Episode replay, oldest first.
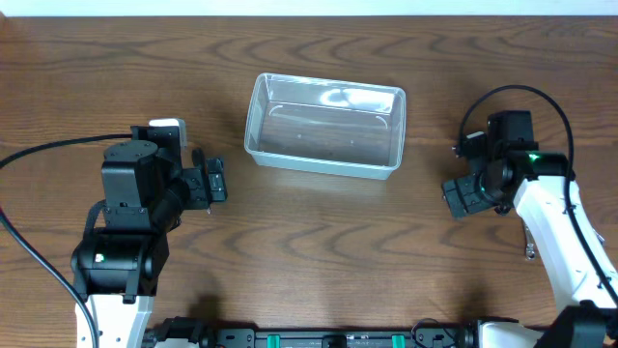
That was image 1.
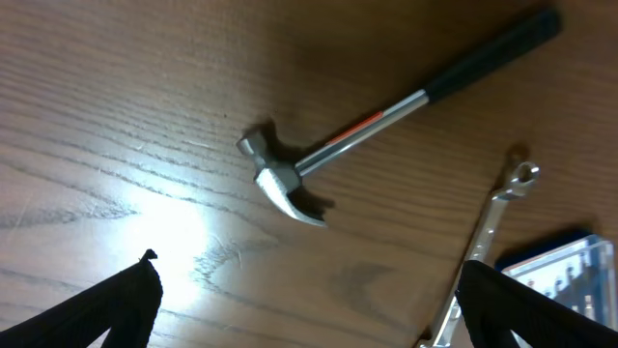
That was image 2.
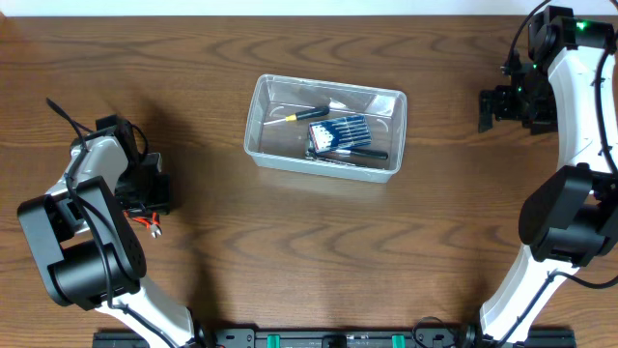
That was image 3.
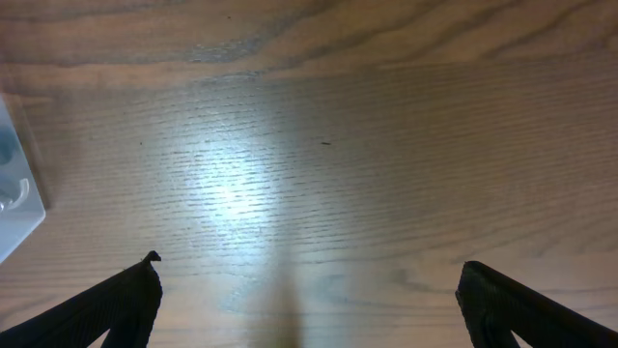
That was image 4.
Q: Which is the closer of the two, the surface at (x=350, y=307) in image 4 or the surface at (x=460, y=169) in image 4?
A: The surface at (x=460, y=169) in image 4, it seems.
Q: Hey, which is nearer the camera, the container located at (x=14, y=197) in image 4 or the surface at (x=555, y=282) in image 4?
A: Pretty sure it's the container located at (x=14, y=197) in image 4.
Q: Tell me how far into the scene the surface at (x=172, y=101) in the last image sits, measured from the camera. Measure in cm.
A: Roughly 20.9 centimetres.
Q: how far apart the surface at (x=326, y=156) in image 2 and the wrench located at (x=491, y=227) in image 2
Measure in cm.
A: About 12.3 centimetres apart.
